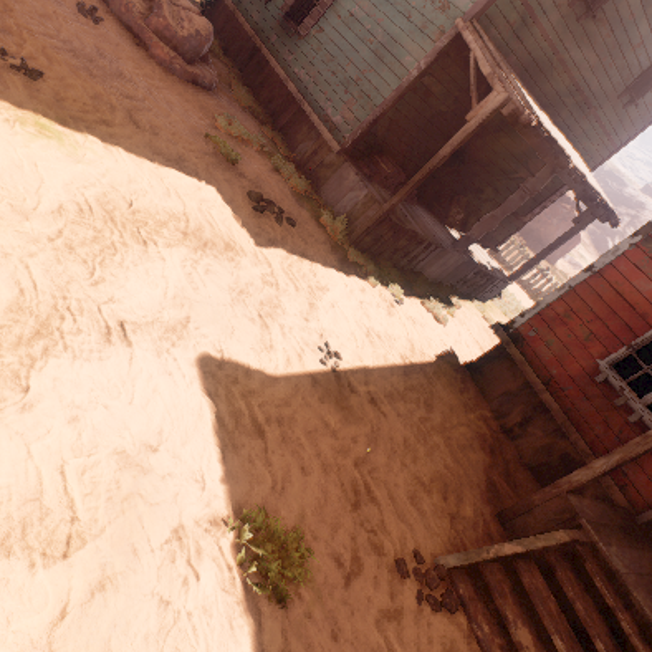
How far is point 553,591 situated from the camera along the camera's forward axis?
263 inches

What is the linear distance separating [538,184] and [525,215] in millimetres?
4359

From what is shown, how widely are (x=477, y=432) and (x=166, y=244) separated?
5.48 meters

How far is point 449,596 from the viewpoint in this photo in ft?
17.1

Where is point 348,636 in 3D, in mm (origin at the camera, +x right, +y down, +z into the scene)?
(114, 2130, 4117)

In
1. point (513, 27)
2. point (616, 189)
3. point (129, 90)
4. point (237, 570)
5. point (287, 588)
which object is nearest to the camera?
point (237, 570)

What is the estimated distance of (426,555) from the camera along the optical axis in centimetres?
547

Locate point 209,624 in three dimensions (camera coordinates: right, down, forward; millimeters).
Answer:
(-714, 1731, 3334)

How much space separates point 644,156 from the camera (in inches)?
3285

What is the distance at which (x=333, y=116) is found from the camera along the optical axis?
1067cm

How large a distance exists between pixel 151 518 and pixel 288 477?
147cm

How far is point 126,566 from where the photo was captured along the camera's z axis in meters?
3.13

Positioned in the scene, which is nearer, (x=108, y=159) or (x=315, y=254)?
(x=108, y=159)

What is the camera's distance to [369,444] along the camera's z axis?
19.7 ft

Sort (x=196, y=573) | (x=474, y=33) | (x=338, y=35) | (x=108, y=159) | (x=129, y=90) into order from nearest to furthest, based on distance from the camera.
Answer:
(x=196, y=573)
(x=108, y=159)
(x=129, y=90)
(x=474, y=33)
(x=338, y=35)

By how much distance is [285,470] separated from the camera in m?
4.69

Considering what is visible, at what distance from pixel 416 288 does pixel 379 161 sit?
8.85 ft

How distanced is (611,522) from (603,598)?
106 centimetres

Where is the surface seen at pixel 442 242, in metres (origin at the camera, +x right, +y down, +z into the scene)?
(2.37, -1.81, 11.36)

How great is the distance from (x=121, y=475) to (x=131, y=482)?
80mm

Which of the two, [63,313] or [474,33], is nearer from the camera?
[63,313]

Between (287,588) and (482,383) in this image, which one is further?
(482,383)

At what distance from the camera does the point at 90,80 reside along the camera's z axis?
266 inches
